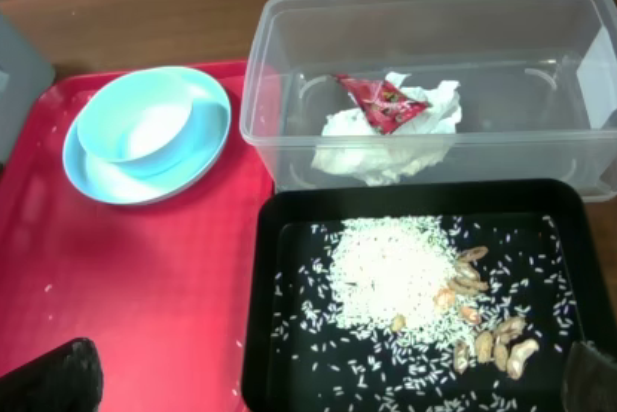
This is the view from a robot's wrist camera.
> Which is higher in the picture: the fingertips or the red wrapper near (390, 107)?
the red wrapper near (390, 107)
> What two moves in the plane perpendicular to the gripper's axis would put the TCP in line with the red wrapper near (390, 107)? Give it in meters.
right 0.052 m, down 0.049 m
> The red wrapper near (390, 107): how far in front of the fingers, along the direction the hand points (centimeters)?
roughly 36.6 cm
